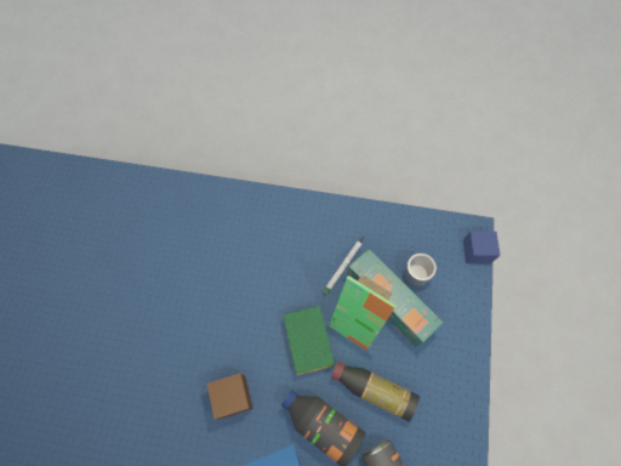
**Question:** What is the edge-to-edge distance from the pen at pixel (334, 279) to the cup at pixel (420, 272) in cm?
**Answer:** 9.3cm

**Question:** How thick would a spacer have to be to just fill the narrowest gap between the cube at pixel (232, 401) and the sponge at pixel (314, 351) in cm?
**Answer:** 8.4cm

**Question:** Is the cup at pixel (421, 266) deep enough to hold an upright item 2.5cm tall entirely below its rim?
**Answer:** yes

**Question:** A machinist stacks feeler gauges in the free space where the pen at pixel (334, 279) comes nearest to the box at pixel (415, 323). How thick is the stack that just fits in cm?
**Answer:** 1.1cm

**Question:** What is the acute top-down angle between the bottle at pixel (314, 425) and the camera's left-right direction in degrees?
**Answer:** 36 degrees

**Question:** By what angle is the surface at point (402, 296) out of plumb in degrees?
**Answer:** 90 degrees

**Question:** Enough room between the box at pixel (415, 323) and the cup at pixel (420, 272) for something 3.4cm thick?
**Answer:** no

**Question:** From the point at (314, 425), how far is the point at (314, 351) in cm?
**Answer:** 11.7cm

